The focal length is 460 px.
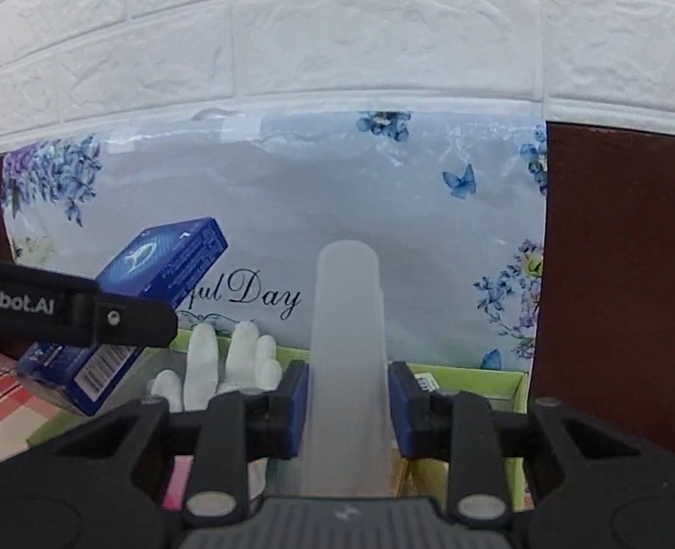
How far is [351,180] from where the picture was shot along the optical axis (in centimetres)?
27.1

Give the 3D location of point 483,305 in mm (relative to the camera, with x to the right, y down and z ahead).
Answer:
(89, 19, 272)

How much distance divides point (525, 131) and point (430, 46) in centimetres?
7.8

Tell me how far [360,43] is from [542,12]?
0.380 ft

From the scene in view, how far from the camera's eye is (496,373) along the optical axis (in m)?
0.28

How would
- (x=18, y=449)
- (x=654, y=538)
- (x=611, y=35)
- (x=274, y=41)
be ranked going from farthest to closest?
(x=18, y=449), (x=274, y=41), (x=611, y=35), (x=654, y=538)

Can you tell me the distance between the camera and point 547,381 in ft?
0.92

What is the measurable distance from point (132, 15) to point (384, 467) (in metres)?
0.36

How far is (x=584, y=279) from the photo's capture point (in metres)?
0.25

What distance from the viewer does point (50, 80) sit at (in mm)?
343

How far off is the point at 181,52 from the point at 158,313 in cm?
23.8

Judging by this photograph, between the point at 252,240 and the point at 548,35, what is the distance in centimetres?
23.2

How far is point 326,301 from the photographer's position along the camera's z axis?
0.15 meters

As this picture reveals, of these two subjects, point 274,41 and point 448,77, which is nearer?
point 448,77

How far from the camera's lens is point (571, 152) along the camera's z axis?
0.23m

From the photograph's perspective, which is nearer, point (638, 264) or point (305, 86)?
point (638, 264)

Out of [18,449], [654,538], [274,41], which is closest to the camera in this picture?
[654,538]

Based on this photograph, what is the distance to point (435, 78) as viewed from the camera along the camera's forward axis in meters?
0.26

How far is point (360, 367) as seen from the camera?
5.23 inches

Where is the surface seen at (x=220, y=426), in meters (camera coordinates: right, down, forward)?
(-0.022, 0.028, 0.080)

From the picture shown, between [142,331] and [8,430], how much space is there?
36.3 centimetres

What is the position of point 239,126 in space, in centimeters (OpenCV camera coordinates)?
(-6.4, -9.6, 28.4)
